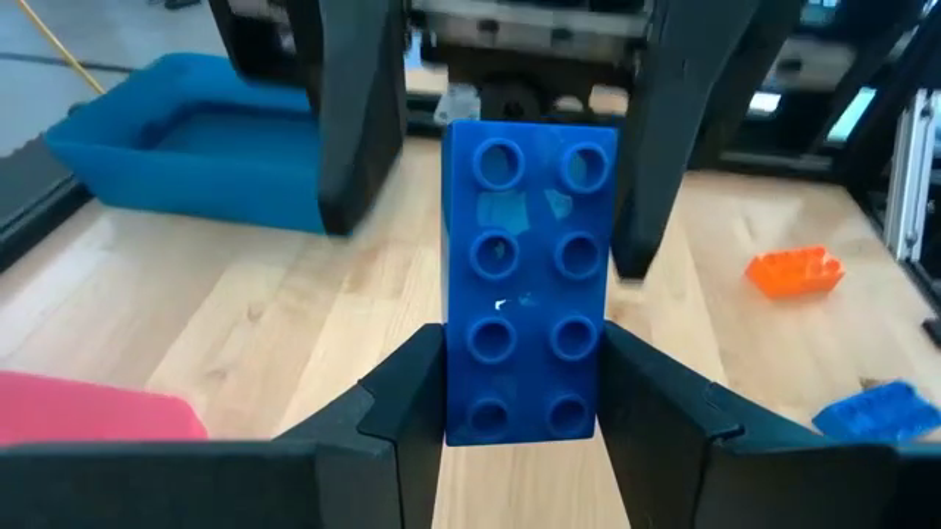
Prompt: narrower than 2 inches, the block at (527, 182)?
Response: yep

